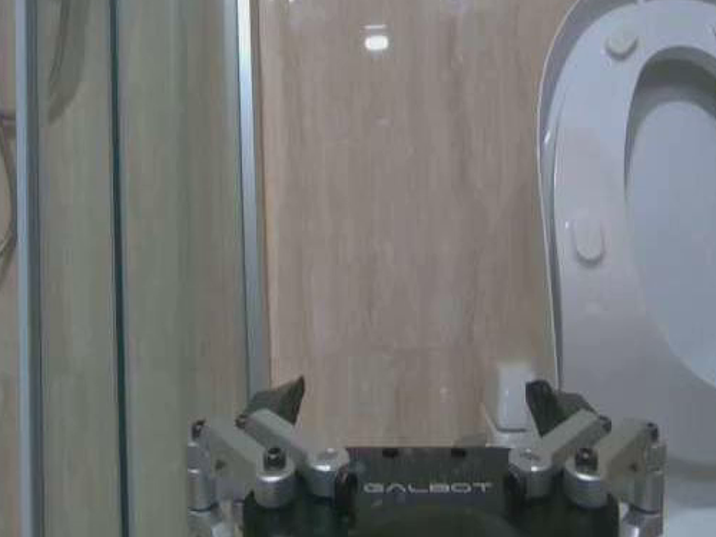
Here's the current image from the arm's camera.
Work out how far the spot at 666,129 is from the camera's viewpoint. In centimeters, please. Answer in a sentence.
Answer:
Looking through the camera, the spot at 666,129 is about 54.7 cm away.
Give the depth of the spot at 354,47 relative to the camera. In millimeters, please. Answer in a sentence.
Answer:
The distance between the lens and the spot at 354,47 is 820 mm.
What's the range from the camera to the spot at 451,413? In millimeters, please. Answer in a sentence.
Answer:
Seen from the camera, the spot at 451,413 lies at a depth of 761 mm.
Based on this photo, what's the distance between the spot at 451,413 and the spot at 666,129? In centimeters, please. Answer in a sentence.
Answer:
In the real scene, the spot at 451,413 and the spot at 666,129 are separated by 44.3 cm, point to point.
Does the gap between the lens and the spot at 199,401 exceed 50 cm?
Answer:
Yes
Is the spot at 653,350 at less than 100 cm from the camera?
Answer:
Yes
